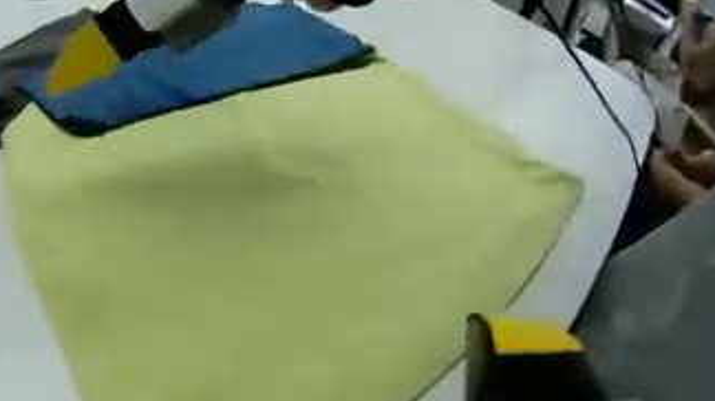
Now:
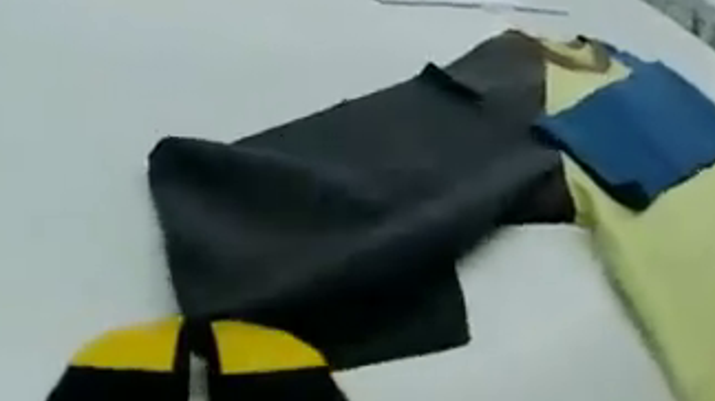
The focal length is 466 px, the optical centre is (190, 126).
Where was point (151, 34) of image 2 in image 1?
out of view
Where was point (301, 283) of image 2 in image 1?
out of view
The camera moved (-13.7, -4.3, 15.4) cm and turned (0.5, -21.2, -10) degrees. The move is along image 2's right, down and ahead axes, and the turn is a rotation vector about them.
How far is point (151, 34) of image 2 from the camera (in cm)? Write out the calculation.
Same point in image 1: out of view, so can't triangulate
Estimated depth ≈ 33.0 cm
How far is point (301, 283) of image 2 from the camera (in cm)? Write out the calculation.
Same point in image 1: out of view, so can't triangulate
Estimated depth ≈ 14.0 cm
